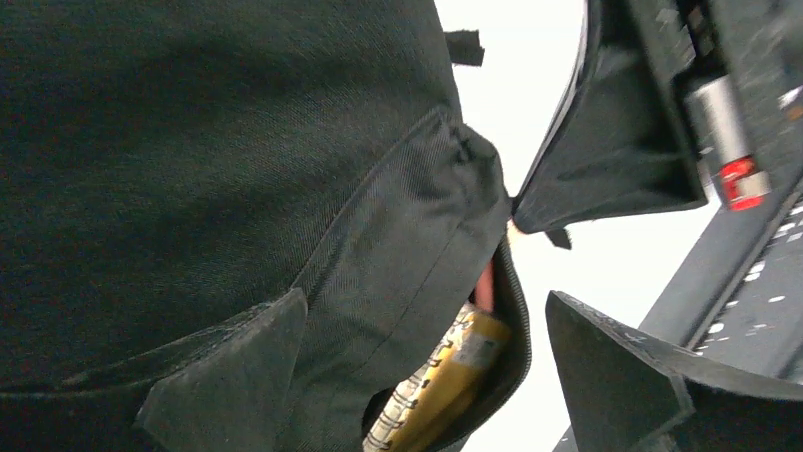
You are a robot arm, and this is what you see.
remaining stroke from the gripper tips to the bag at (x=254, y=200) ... 4.5 cm.
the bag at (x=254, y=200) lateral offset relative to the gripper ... 6.8 cm left.
